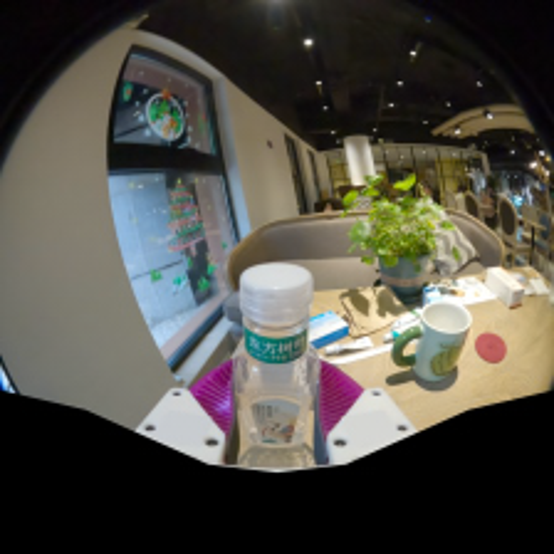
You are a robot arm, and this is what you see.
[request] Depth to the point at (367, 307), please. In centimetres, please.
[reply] 42.2
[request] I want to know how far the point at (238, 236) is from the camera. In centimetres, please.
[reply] 179.9
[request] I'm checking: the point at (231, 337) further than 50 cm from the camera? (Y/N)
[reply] Y
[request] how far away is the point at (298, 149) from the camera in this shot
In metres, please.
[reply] 4.033
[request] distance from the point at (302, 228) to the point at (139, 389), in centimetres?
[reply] 129.0
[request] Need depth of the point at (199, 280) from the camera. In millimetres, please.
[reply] 1299
